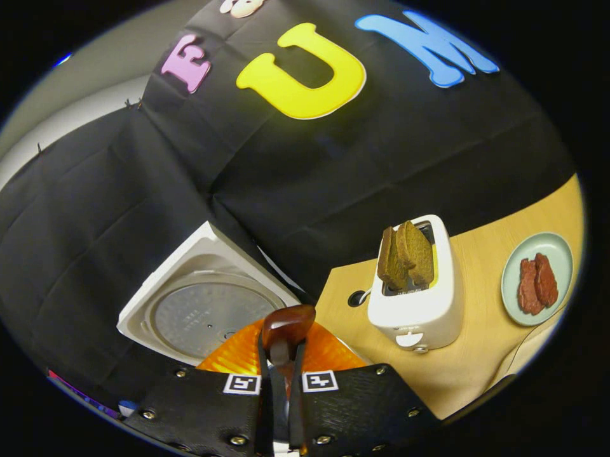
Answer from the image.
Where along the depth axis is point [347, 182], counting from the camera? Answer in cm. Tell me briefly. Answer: The distance from the camera to point [347, 182] is 50.2 cm.
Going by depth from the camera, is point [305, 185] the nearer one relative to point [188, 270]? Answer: no
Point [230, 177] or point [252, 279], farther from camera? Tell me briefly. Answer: Of point [230, 177] and point [252, 279], the camera is farther from point [230, 177].
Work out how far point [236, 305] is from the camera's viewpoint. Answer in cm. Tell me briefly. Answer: The distance from the camera to point [236, 305] is 20.3 cm.
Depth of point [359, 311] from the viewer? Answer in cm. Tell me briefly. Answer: The distance between the lens and point [359, 311] is 42.7 cm.
